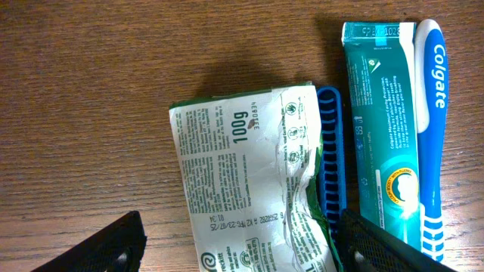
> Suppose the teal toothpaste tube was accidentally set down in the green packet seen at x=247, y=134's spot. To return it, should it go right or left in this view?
right
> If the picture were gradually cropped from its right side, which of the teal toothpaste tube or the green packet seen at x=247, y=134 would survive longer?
the green packet
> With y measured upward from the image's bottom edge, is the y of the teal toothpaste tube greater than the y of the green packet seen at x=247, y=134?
yes
